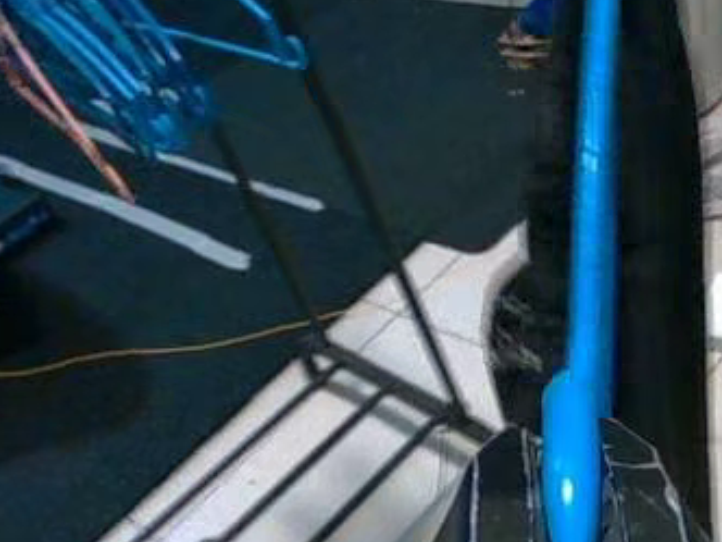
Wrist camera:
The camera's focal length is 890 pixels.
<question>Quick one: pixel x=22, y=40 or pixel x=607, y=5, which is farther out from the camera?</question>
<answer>pixel x=22, y=40</answer>
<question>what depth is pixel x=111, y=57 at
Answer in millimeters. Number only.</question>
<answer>597</answer>
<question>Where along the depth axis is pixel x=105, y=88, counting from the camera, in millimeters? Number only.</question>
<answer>600</answer>
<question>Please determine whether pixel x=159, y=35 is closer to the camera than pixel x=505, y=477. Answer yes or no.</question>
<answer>no</answer>
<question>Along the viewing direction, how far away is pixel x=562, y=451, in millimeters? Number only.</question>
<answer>88</answer>
